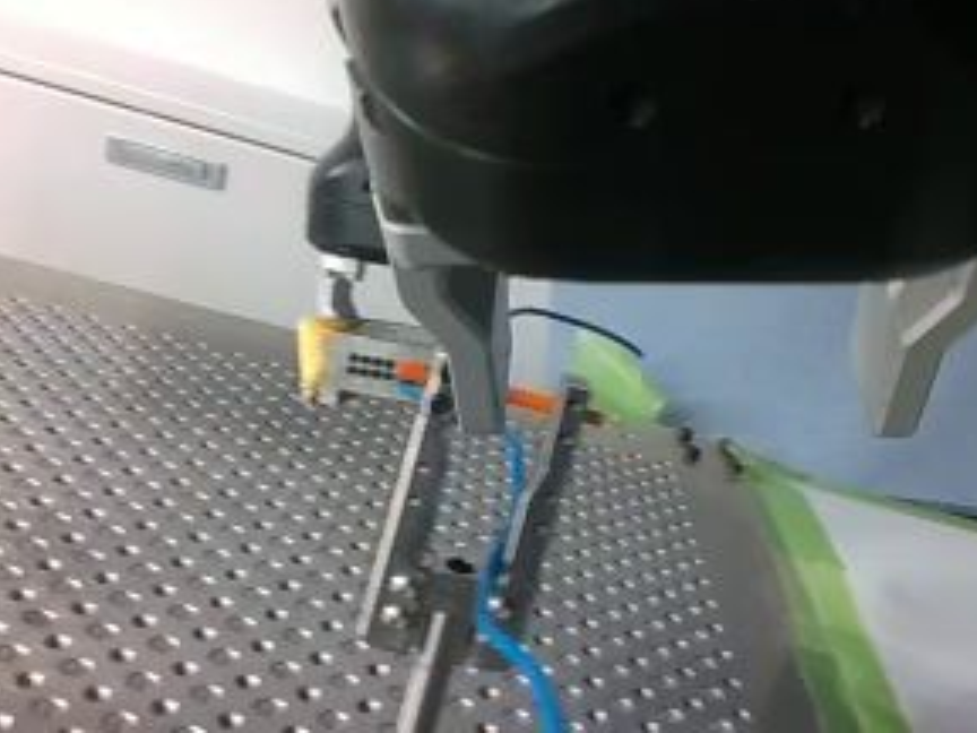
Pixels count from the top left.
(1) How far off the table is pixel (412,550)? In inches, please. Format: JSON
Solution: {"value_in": 5}
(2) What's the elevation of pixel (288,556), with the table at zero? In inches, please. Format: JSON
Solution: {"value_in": 0}
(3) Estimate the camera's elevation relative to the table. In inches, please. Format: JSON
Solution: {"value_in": 9}
